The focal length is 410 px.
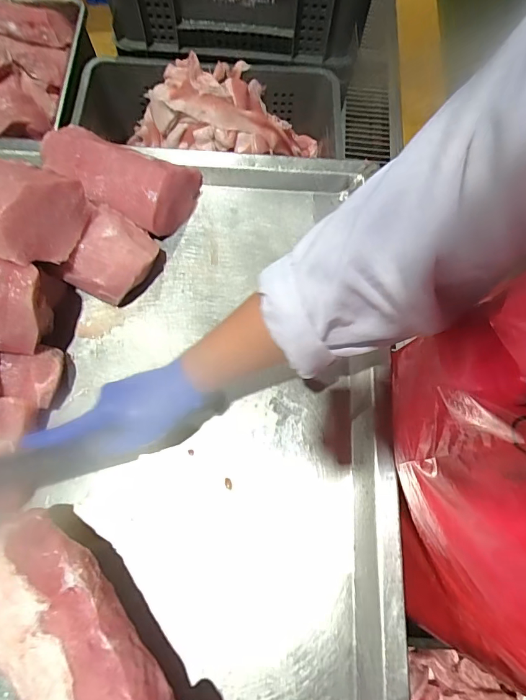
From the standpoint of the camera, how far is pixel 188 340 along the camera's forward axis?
0.557m

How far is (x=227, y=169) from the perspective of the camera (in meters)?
0.613

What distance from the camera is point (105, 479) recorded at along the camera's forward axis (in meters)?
0.496

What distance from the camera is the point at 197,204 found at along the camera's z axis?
0.605 metres

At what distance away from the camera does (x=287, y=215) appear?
24.08 inches

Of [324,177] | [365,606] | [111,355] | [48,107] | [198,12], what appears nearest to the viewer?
[365,606]

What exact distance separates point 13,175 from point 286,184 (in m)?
0.357

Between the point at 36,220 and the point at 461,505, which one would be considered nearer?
the point at 461,505

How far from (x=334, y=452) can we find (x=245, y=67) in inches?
30.96

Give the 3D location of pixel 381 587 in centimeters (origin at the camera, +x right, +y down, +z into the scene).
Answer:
(13.3, 26.5, 45.4)

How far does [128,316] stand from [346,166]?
0.389m

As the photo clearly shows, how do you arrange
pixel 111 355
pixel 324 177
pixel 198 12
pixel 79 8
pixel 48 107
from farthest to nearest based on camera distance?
pixel 79 8
pixel 48 107
pixel 198 12
pixel 324 177
pixel 111 355

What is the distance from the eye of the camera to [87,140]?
552 mm

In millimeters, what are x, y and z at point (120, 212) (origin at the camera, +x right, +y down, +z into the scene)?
(-192, -186, 549)

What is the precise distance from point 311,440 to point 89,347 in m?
0.317

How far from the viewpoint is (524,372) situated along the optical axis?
0.240 metres

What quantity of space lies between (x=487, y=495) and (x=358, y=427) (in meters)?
0.249

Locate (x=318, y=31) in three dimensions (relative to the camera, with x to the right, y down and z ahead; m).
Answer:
(0.109, -0.628, 0.803)

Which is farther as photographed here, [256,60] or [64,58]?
[64,58]

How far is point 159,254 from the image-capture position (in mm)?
565

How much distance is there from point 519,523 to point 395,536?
9.92 inches

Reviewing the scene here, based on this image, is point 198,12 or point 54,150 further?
point 198,12

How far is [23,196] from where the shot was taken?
454mm
